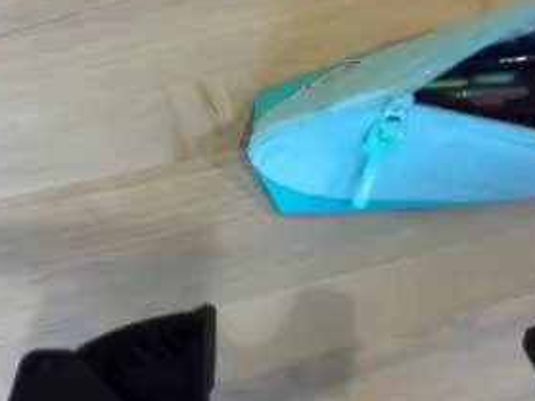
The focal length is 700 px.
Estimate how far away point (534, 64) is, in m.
0.438
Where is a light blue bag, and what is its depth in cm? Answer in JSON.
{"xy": [357, 148], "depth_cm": 37.4}
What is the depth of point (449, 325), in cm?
46.0
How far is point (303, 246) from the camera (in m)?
0.440
